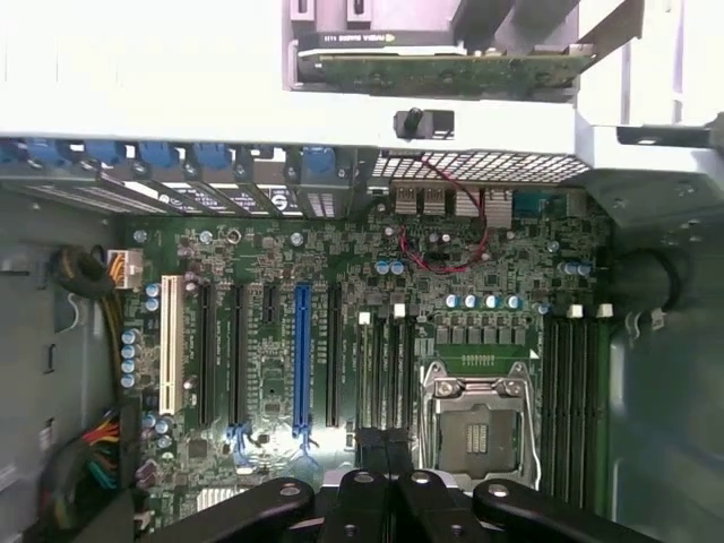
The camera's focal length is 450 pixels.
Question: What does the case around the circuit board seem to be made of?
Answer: It seems to be made of sheet metal.

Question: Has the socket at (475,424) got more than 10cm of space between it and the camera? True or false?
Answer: True

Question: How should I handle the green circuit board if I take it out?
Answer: Hold it by the edges and ground yourself first.

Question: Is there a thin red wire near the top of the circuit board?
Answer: Yes, there is.

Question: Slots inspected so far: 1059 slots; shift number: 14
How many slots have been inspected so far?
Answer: 1059 slots

